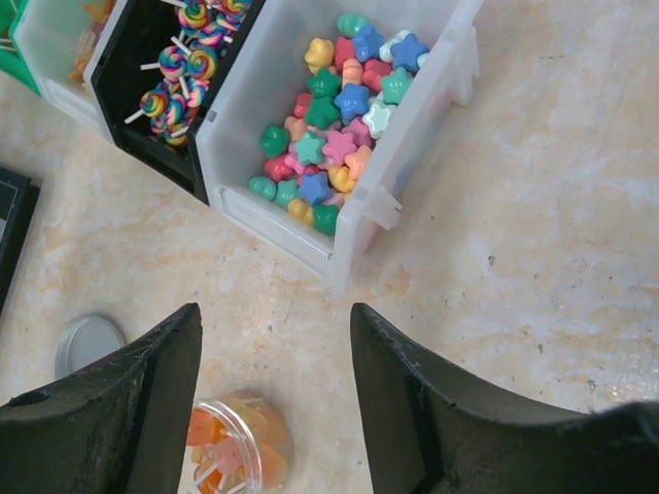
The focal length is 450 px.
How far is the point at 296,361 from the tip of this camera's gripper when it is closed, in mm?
178

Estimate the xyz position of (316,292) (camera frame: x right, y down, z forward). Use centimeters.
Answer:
(-1.0, 3.3, 31.7)

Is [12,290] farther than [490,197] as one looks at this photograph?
Yes

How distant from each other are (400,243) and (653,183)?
140 millimetres

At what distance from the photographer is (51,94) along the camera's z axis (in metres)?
0.398

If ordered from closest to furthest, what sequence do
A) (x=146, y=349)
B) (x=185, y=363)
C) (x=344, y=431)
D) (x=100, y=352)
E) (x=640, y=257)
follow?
(x=146, y=349)
(x=185, y=363)
(x=640, y=257)
(x=344, y=431)
(x=100, y=352)

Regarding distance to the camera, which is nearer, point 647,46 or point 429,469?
point 429,469

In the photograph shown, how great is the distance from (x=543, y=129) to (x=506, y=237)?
6.9 centimetres

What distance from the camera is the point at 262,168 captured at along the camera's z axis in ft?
1.081

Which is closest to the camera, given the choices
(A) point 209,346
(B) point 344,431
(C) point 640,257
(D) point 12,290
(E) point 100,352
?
(C) point 640,257

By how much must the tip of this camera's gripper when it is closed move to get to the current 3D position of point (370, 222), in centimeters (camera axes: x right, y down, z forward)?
(4.1, -3.6, 11.7)

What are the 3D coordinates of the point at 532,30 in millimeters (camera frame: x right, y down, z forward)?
(126, -135, 289)

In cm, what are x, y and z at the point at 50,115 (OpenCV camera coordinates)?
(-30.1, -14.2, 45.3)

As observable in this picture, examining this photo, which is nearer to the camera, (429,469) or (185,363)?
(429,469)

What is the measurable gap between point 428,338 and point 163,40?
0.302 m

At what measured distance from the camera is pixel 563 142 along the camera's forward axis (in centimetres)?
27.5

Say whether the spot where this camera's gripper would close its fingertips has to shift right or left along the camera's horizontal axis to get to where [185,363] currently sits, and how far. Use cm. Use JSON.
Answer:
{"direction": "left", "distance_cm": 2.1}

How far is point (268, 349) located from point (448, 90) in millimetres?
211

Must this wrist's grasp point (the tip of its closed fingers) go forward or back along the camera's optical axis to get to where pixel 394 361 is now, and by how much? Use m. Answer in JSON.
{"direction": "back", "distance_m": 0.052}

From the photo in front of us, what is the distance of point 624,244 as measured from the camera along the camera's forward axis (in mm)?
257

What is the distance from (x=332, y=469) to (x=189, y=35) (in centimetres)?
34.0

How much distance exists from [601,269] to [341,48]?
213mm

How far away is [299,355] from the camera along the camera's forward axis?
315 mm

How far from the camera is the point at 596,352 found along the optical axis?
255mm

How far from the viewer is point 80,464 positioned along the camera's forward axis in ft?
0.185

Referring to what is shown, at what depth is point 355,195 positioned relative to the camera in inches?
9.17

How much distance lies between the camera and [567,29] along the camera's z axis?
0.283 m
